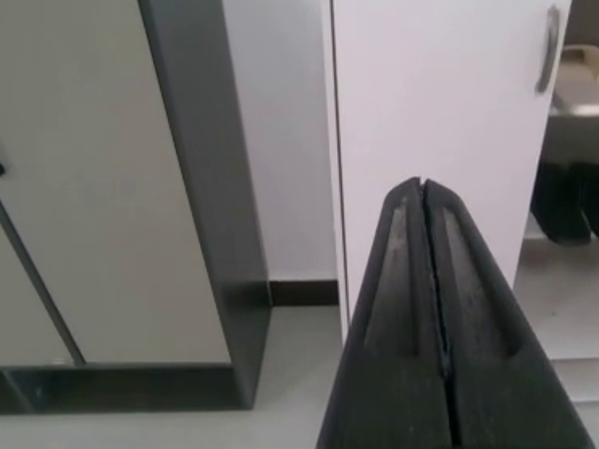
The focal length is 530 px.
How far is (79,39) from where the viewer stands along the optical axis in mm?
551

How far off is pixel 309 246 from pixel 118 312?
363 mm

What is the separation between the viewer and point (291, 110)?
861mm

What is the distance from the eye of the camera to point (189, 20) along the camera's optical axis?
0.626 metres

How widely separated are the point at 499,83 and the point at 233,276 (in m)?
0.470

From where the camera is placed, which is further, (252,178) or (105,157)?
(252,178)

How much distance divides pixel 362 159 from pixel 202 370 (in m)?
0.520

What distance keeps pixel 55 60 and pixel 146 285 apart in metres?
0.309

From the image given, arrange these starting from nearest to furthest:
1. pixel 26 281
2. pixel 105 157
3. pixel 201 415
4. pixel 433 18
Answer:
pixel 433 18 < pixel 105 157 < pixel 26 281 < pixel 201 415

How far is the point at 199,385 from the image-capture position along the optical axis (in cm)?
95.5

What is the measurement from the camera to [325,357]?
3.264 feet

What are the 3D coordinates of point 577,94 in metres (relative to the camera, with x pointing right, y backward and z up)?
(0.333, -0.610, 0.157)

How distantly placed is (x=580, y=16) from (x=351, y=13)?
42.3 cm

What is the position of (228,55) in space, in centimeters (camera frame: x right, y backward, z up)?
(-9.9, -78.9, 24.0)

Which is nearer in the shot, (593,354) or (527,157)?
(527,157)

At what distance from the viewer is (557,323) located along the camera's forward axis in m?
0.846

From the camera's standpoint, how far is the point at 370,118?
1.867 feet

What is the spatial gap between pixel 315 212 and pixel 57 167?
0.447 metres

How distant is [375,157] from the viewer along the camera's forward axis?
0.598 metres

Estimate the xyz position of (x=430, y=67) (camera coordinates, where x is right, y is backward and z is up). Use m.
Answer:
(0.131, -0.528, 0.158)

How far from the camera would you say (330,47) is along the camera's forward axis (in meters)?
0.522

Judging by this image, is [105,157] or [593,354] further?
[593,354]

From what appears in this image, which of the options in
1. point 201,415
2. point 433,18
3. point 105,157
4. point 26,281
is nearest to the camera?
point 433,18
